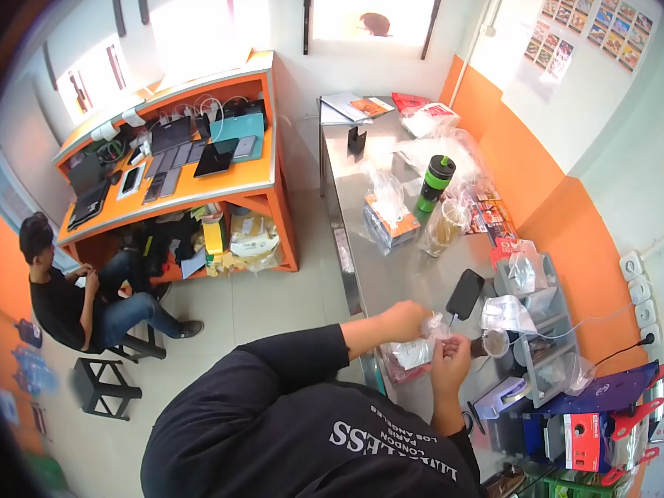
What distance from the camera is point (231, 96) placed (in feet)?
3.578

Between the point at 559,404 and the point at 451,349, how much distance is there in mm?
444

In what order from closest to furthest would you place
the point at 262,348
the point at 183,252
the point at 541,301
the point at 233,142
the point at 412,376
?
the point at 262,348, the point at 412,376, the point at 541,301, the point at 233,142, the point at 183,252

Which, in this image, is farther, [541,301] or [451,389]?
[541,301]

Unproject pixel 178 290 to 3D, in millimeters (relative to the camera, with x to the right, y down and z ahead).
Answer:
(-1100, 286, 1552)

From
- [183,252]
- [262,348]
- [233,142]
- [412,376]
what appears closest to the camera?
[262,348]

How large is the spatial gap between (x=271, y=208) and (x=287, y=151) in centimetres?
78.1

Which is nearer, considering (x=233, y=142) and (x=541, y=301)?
(x=541, y=301)

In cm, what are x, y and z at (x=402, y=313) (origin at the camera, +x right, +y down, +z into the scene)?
(12.8, 11.9, 44.1)

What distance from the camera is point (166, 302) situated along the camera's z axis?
1.481m

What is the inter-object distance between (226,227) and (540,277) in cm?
155.1

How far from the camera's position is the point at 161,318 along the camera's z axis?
1.200 metres

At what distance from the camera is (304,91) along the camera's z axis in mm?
1231

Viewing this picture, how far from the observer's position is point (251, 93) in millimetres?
1102

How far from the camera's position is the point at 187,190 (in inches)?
36.48

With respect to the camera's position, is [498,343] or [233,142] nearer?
[498,343]

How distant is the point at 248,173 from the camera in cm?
95.3

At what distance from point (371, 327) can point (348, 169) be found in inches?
30.15

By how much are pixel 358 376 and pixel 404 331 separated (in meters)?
1.036

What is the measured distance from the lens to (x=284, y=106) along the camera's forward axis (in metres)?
1.287

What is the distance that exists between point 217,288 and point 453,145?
1603 mm

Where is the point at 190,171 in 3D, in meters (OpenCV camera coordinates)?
(-0.622, -0.334, 0.943)

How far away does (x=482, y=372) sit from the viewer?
3.692ft
